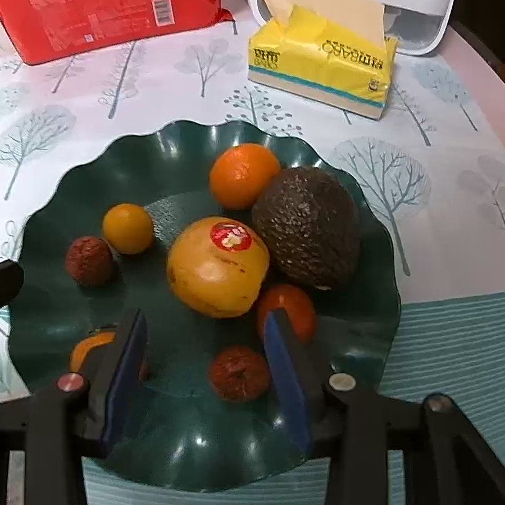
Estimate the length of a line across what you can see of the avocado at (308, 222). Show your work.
True size ≈ 7.1 cm
Edge pixels: (281, 170), (342, 286)
Apparent size = √((342 − 281)² + (286 − 170)²) = 131 px
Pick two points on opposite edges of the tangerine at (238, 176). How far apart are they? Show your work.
True size ≈ 4.6 cm
Edge pixels: (218, 202), (263, 146)
Apparent size = √((263 − 218)² + (202 − 146)²) = 72 px
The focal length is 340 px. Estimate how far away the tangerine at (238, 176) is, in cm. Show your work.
Depth = focal length × true size / apparent size = 340 × 4.6 / 72 = 21.7 cm
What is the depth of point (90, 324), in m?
0.199
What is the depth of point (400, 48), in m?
0.335
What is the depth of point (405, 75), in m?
0.315
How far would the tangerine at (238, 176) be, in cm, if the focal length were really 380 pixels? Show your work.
Depth = focal length × true size / apparent size = 380 × 4.6 / 72 = 24.3 cm
